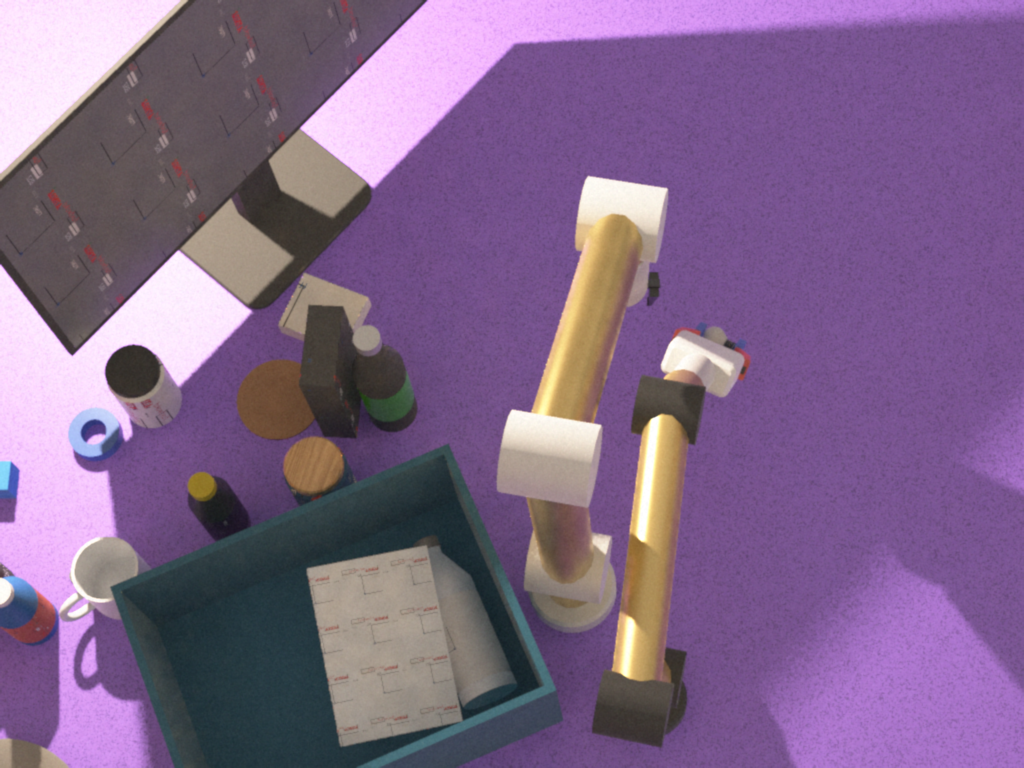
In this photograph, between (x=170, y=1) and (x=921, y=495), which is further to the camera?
(x=170, y=1)

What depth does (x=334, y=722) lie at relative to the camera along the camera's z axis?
2.237m

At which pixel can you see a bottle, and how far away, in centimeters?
[383, 382], 221.7 centimeters

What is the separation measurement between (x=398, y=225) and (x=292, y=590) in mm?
481

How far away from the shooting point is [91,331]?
2282mm

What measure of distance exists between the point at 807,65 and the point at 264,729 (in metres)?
1.064

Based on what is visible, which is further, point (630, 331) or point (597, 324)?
point (630, 331)

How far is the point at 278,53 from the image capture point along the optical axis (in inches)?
87.07

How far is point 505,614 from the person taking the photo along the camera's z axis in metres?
2.267

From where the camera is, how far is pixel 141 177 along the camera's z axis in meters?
2.148

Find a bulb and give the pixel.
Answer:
(718, 337)

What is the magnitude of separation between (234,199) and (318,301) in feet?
0.542

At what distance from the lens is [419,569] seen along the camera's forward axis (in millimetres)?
2211

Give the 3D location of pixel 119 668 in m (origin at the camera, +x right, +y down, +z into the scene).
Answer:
(-0.455, 0.330, 2.279)

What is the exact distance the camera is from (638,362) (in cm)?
236.7

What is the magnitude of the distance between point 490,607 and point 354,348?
0.342 m

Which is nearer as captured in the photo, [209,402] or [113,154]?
[113,154]

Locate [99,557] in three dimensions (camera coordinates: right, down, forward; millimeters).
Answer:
(-482, 203, 2294)

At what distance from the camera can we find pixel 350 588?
7.206 feet
